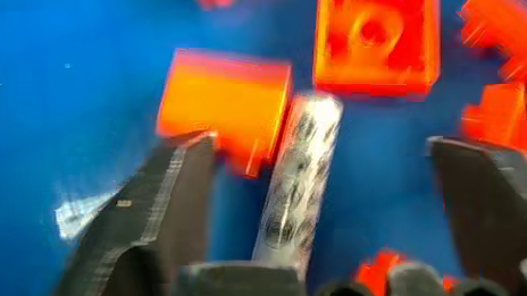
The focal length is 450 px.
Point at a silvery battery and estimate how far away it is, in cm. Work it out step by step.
Position in the image: (289, 222)
Opposite edges: (273, 176), (324, 188)
Apparent size = √((324 - 273)² + (188 - 176)²) = 52 px
Actual size ≈ 1.3 cm
Depth = focal length × actual size / apparent size = 450 × 1.3 / 52 = 11.2 cm
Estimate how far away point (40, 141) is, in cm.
13.1
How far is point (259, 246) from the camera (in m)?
0.109
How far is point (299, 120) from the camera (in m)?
0.116
